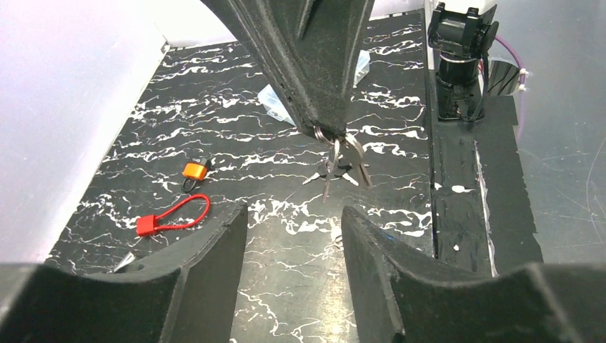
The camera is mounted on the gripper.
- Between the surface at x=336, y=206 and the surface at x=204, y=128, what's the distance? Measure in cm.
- 35.6 cm
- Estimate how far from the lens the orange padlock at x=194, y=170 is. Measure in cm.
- 58.8 cm
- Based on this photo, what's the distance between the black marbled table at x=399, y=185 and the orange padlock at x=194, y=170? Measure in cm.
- 37.3 cm
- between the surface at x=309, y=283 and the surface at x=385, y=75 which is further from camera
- The surface at x=385, y=75
